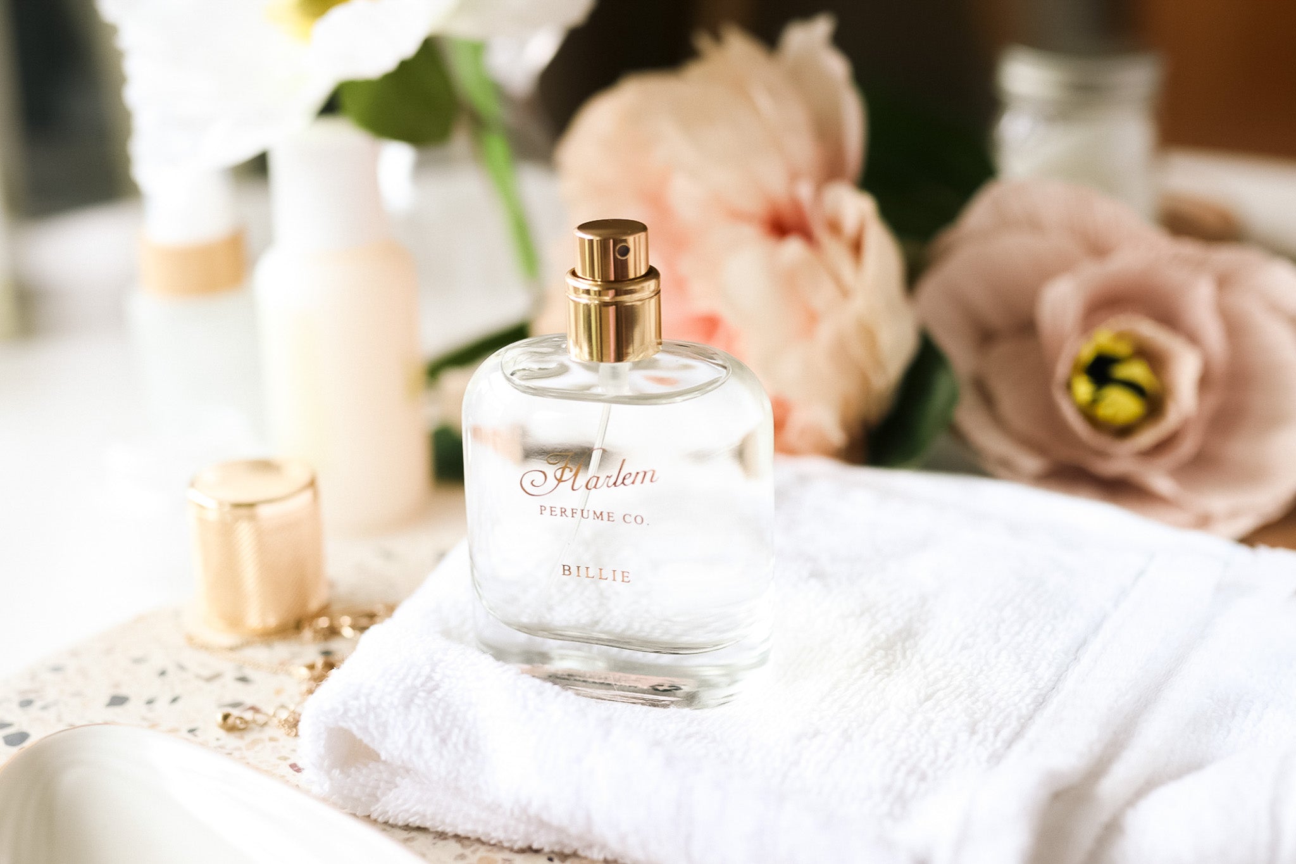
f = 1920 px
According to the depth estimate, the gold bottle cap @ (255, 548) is 17.6 inches from the camera.
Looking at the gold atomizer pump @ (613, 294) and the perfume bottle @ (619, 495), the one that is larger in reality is the perfume bottle.
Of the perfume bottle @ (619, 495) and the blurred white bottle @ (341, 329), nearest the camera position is the perfume bottle.
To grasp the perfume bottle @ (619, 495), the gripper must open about 2.5 inches.
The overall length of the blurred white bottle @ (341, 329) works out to 4.1 inches.
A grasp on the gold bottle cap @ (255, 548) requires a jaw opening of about 1.2 inches.
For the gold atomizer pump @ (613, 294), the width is 0.7 inches.
